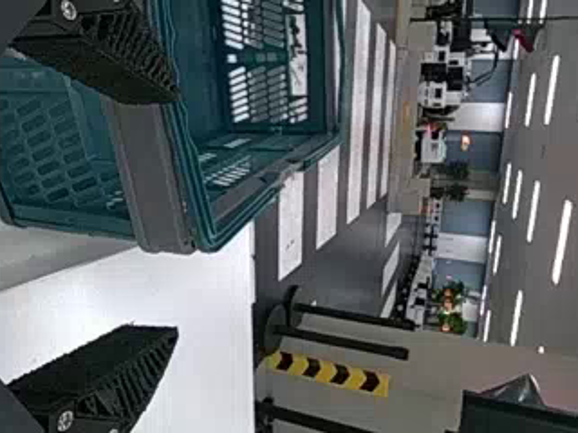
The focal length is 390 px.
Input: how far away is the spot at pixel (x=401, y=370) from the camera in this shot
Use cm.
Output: I'd say 244.7 centimeters.
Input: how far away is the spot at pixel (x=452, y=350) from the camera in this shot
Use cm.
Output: 267.1 centimeters or so.
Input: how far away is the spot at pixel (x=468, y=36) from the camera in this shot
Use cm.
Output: Depth: 860.8 centimeters.
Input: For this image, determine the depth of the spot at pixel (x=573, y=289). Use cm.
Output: About 474.9 centimeters from the camera.
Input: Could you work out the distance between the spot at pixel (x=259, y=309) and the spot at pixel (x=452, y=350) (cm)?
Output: Estimated: 140.8 centimeters.
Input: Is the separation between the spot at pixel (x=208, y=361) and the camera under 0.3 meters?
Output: No.
